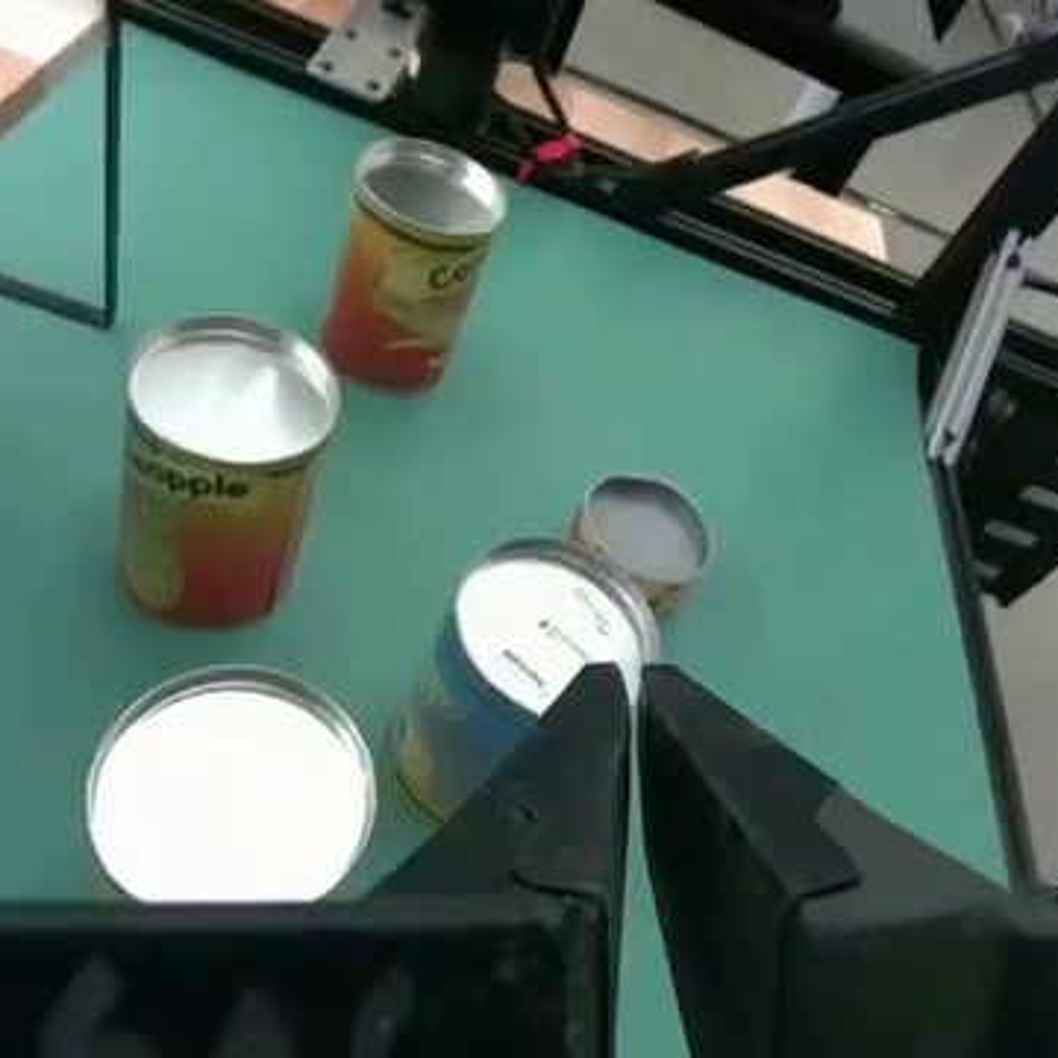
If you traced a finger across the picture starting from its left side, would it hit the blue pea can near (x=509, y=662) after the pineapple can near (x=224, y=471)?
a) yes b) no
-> a
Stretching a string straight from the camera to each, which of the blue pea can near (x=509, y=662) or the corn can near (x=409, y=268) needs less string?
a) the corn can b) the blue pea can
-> b
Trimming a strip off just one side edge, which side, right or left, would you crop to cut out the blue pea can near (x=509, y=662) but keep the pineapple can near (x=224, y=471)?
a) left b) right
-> b
